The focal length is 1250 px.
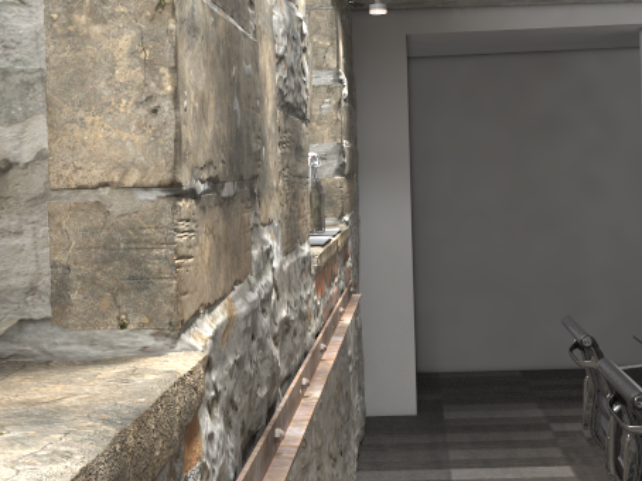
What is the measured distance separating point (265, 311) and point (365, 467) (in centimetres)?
326

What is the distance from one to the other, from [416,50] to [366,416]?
223 cm

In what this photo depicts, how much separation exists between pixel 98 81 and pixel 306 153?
193 cm

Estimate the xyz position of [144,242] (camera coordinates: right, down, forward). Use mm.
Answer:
(-223, 2, 1613)

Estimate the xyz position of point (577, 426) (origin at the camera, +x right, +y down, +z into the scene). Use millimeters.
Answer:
(1276, 924, 6209)

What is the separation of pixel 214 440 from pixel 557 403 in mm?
5292

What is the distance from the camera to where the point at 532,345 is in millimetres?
7961

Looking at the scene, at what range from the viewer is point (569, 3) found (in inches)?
255

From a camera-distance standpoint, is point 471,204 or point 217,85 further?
point 471,204

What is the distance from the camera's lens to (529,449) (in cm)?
576

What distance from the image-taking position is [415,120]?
312 inches

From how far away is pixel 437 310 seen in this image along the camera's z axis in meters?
7.99

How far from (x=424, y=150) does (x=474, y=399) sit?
1732 mm

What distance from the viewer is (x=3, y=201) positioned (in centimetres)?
162

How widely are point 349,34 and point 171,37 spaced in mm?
4814

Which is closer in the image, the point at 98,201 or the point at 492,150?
the point at 98,201

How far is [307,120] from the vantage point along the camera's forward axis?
3525 mm

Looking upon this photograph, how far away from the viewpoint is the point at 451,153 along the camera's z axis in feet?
26.0

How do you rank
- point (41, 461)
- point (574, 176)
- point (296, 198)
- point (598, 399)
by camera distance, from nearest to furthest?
1. point (41, 461)
2. point (296, 198)
3. point (598, 399)
4. point (574, 176)

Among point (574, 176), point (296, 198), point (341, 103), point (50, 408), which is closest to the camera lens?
point (50, 408)

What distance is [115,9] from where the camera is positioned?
159 cm

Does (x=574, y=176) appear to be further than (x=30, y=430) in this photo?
Yes

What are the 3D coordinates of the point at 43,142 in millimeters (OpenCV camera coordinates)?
(-351, -125, 1610)
